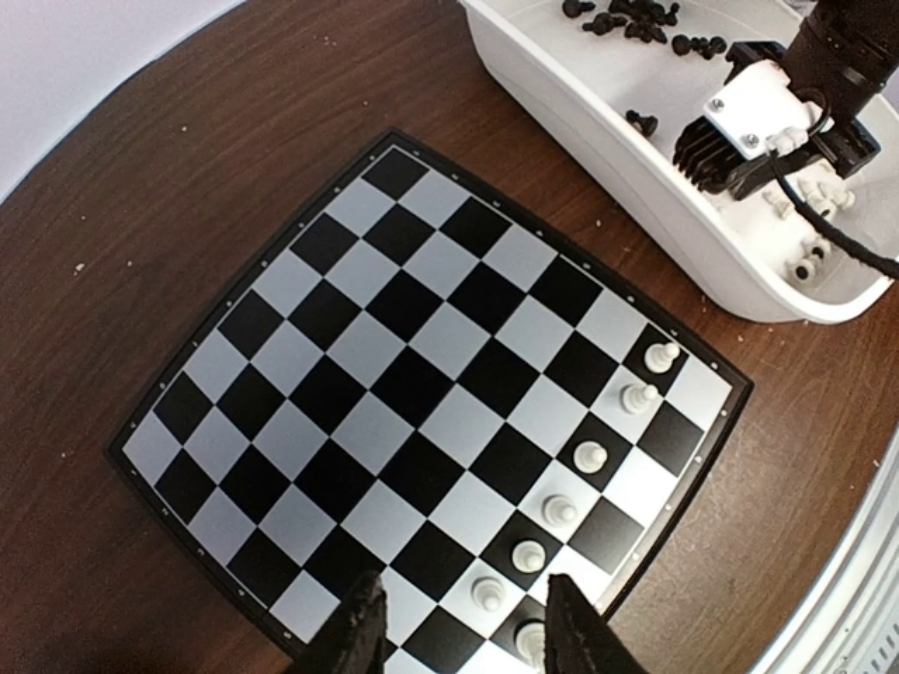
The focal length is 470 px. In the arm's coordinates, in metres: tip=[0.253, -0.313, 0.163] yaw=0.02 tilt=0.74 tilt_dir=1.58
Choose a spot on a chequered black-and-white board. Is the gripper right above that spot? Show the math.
Chequered black-and-white board: pixel (382, 403)
Going straight down, the gripper lands at: (462, 542)
Offset right in the image ≈ -0.042 m
Offset up in the image ≈ 0.070 m
Image right, in the arm's axes = (cos(yaw), sin(yaw)) = (cos(0.02), sin(0.02)) = (1.000, 0.020)
Image up, in the arm's axes = (-sin(yaw), cos(yaw)) = (-0.020, 1.000)
Move = offset right · image right + offset up · image up = -0.042 · (1.000, 0.020) + 0.070 · (-0.020, 1.000) = (-0.043, 0.069) m
Target = tip + move = (0.253, -0.313) + (-0.043, 0.069) = (0.210, -0.244) m
Length of the move = √((-0.043)² + 0.069²) = 0.081 m
Lined up (within 0.02 m)? 0.081 ≥ 0.02, so no
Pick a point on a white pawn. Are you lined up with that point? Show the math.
White pawn: pixel (660, 357)
Going straight down, the gripper lands at: (462, 542)
Offset right in the image ≈ 0.104 m
Offset up in the image ≈ 0.093 m
Image right, in the arm's axes = (cos(yaw), sin(yaw)) = (cos(0.02), sin(0.02)) = (1.000, 0.020)
Image up, in the arm's axes = (-sin(yaw), cos(yaw)) = (-0.020, 1.000)
Move = offset right · image right + offset up · image up = 0.104 · (1.000, 0.020) + 0.093 · (-0.020, 1.000) = (0.102, 0.095) m
Target = tip + move = (0.253, -0.313) + (0.102, 0.095) = (0.355, -0.218) m
Length of the move = √(0.102² + 0.095²) = 0.139 m
Lined up (within 0.02 m)? 0.139 ≥ 0.02, so no
